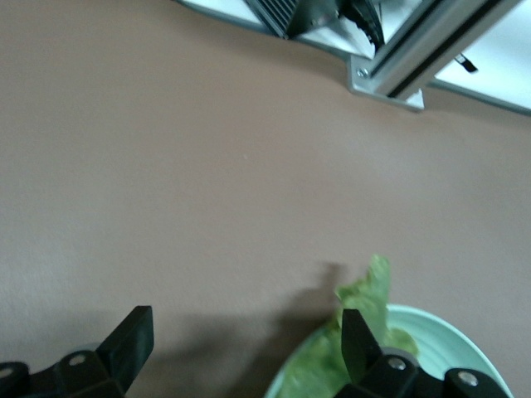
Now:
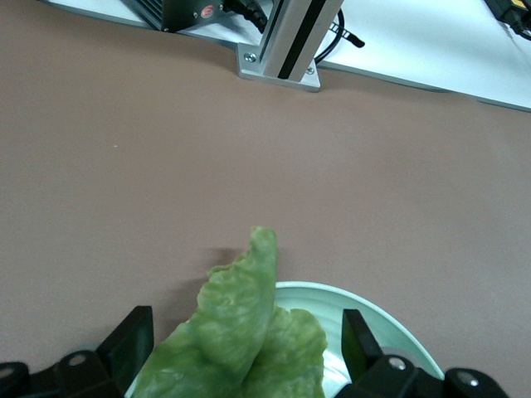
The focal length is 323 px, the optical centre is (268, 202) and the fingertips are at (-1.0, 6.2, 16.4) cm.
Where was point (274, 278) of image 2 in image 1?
[385, 303]
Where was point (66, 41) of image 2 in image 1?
[200, 45]
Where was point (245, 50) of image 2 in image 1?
[357, 64]
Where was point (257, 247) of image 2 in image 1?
[375, 274]
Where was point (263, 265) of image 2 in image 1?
[379, 291]
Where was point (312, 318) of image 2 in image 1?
[409, 338]
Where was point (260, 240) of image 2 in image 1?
[377, 268]
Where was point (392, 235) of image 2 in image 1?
[474, 263]
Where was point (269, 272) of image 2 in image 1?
[382, 297]
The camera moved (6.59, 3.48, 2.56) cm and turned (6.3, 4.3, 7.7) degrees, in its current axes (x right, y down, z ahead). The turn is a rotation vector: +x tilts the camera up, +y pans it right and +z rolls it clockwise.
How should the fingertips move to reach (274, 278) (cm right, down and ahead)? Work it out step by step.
Match in image 1: (385, 303)
Lens distortion: small
Without the rotation = (385, 303) rotated by (-6.3, -4.3, -7.7) degrees = (377, 325)
Parallax in x = 377 - 274 = 103 px
Pixels from centre = 377 - 268 = 109 px
Depth = (focal length · move right - pixels from centre · move ahead) / parallax = (323 · 6.59 - 109 · 2.56) / 103 = (2128.57 - 279.04) / 103 = 1849.53 / 103 = 18.0 cm
Right of the camera = (x - centre x) · depth / focal length = (274 - 268) · 18.0 / 323 = 0.3 cm
Down from the camera = (y - centre y) · depth / focal length = (278 - 202) · 18.0 / 323 = 4.2 cm
Offset = (right, down, depth) - fingertips = (0.3, 4.2, 18.0) - (-1.0, 6.2, 16.4) = (1.3, -2.0, 1.6) cm
Would closing now pinch that exact spot? no
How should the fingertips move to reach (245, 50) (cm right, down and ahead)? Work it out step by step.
Match in image 1: (357, 64)
Lens distortion: small
Without the rotation = (357, 64) rotated by (-6.3, -4.3, -7.7) degrees = (313, 98)
Parallax in x = 313 - 245 = 68 px
Pixels from centre = 313 - 268 = 45 px
Depth = (focal length · move right - pixels from centre · move ahead) / parallax = (323 · 6.59 - 45 · 2.56) / 68 = (2128.57 - 115.2) / 68 = 2013.37 / 68 = 29.6 cm
Right of the camera ≈ -2.1 cm
Down from the camera ≈ -14.2 cm
Offset = (right, down, depth) - fingertips = (-2.1, -14.2, 29.6) - (-1.0, 6.2, 16.4) = (-1.1, -20.4, 13.2) cm
Would closing now pinch that exact spot? no
